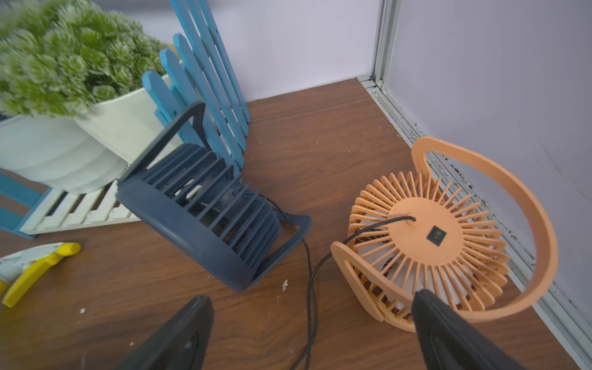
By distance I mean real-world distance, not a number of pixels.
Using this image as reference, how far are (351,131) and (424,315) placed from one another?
319 millimetres

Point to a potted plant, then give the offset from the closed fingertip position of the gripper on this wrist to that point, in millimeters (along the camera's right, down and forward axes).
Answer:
(63, 54), offset (-201, -152, 76)

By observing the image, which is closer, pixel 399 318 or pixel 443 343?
pixel 443 343

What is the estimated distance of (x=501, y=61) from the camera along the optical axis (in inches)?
9.51

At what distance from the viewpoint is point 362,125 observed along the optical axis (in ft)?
1.23

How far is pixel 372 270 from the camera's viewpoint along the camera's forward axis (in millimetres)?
133

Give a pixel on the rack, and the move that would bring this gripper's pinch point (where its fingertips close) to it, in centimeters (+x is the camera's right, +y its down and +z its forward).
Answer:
(205, 80), offset (-12.2, -16.9, 15.2)

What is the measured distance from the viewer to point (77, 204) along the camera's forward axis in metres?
0.31

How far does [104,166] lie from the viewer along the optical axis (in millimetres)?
294

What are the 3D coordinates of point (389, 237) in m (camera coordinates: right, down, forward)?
(0.069, 0.039, 0.171)

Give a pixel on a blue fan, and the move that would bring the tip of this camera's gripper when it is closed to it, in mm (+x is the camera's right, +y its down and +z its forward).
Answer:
(207, 217), offset (-74, -29, 59)

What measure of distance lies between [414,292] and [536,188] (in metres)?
0.22

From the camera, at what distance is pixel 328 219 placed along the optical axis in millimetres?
266

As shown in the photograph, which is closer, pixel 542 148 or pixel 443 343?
pixel 443 343

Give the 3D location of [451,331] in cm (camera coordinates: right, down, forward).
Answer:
(4.8, 4.5, 6.9)

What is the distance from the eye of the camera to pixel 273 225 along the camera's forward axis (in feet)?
0.64

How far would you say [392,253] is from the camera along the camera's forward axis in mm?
164

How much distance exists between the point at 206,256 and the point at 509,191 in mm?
227

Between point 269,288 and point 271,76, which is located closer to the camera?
point 269,288

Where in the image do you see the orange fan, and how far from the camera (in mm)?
(426,237), 168 mm
